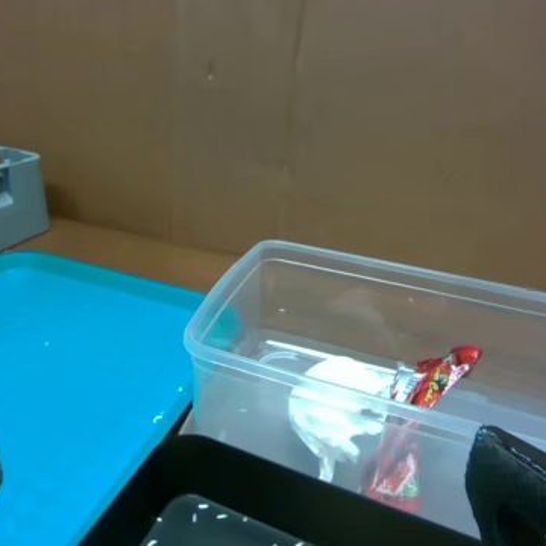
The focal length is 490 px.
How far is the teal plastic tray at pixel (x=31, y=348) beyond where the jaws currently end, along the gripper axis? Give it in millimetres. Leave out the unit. 292
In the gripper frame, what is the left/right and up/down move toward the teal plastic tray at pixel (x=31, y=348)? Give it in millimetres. left by 178; down by 170
